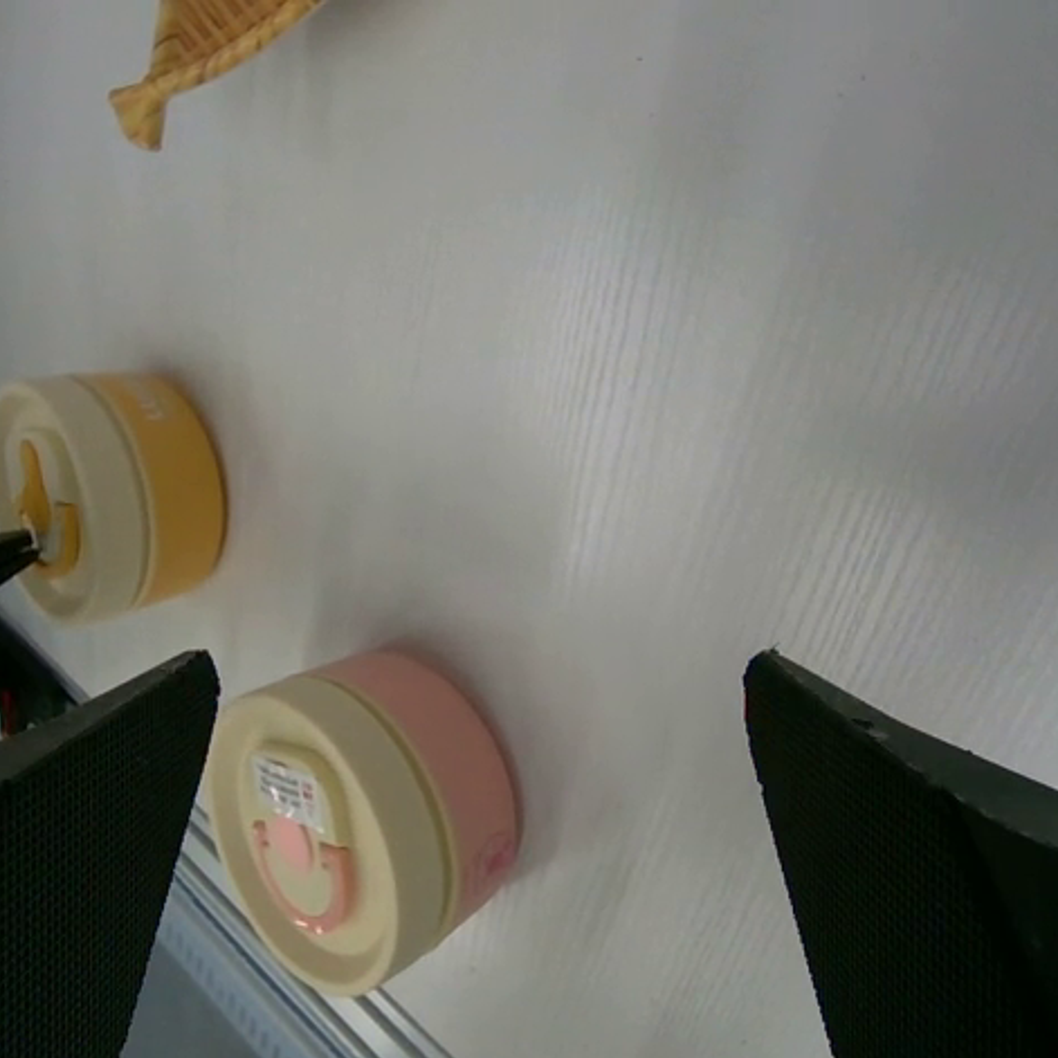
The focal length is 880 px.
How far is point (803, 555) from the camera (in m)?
0.243
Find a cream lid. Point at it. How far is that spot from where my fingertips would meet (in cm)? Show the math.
Where the fingertips would meet: at (474, 666), depth ≈ 14.9 cm
Cream lid: at (329, 836), depth ≈ 30.6 cm
Ahead = object depth - fingertip depth = 30.6 - 14.9 = 15.7 cm
Right of the fingertips ≈ -5.5 cm
Down from the fingertips ≈ 8.1 cm
Straight-line distance = √(ahead² + right² + down²) = √(15.7² + (-5.5)² + 8.1²) = 18.5 cm
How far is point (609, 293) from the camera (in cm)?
26.4
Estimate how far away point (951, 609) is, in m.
0.221
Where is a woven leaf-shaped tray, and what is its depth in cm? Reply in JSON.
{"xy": [205, 34], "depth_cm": 30.4}
